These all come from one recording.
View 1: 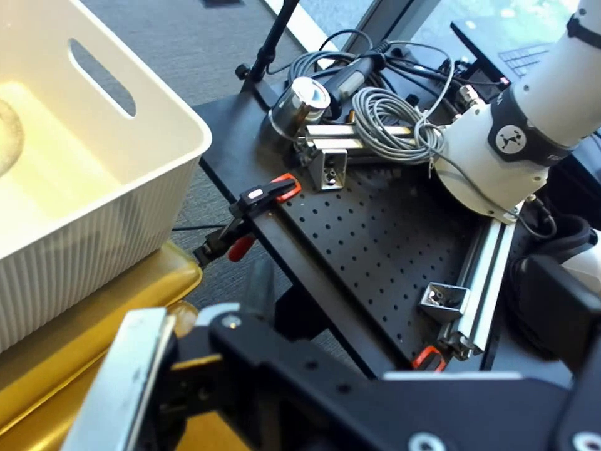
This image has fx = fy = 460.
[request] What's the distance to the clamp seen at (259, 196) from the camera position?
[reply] 0.508 m
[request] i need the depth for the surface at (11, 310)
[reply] 0.331 m
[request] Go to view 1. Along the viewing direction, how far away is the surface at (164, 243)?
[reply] 0.494 m
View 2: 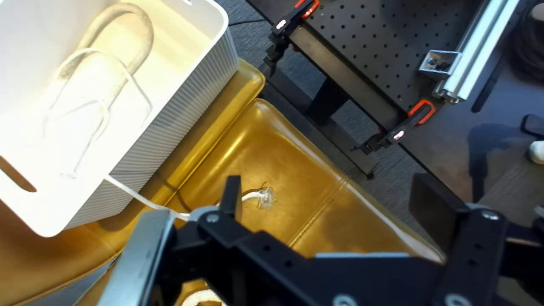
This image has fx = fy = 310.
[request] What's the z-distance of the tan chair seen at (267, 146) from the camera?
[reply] 0.573 m
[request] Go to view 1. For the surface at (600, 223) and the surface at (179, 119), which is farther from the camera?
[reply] The surface at (600, 223)
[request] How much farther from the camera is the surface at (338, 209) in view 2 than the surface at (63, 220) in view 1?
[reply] 0.281 m
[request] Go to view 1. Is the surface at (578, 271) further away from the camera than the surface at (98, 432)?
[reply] Yep
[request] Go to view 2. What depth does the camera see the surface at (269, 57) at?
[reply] 0.609 m
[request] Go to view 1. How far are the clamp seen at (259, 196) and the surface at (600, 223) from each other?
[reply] 0.684 m
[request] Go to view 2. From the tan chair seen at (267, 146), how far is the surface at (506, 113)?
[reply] 0.436 m
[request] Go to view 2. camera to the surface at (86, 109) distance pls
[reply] 0.573 m
